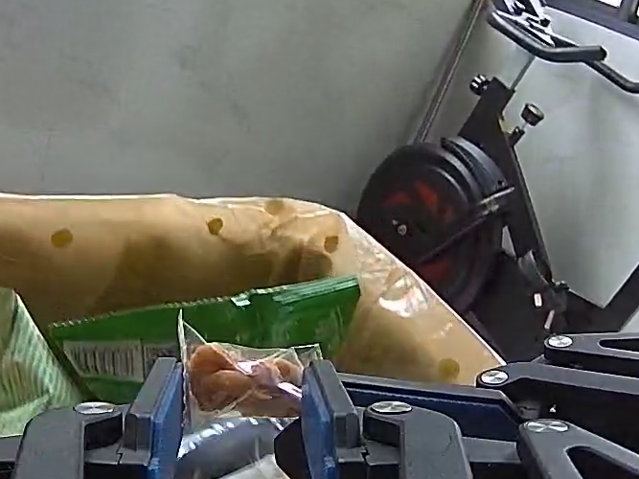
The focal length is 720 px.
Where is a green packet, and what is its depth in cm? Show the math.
Position in the image: (111, 349)
Edges: (70, 366), (352, 315)
Apparent span = √((352 - 70)² + (366 - 315)²) = 287 px
Real span ≈ 11.7 cm
Distance from the camera = focal length · real span / apparent span = 720 · 11.7 / 287 = 29.4 cm
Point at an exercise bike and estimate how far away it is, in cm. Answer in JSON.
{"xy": [452, 206], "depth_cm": 168.6}
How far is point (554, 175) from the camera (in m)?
1.785
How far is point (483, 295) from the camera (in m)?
1.678
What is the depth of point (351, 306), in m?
0.297
